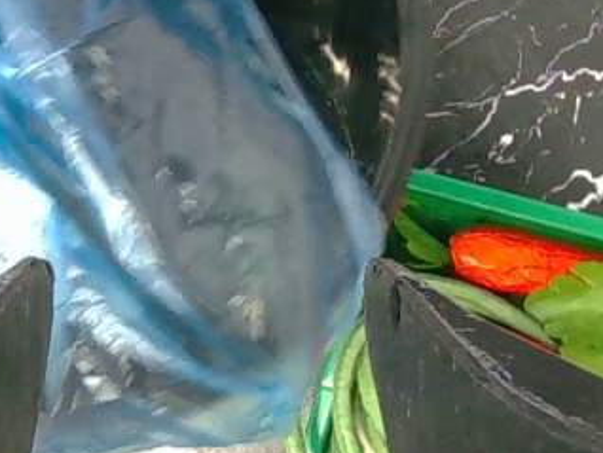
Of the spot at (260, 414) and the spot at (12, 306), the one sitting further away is the spot at (260, 414).
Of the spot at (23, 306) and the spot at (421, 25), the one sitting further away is the spot at (421, 25).
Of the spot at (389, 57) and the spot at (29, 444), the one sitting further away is the spot at (389, 57).
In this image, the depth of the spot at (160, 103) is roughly 203 mm.
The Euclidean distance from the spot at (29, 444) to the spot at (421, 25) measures 146 mm.
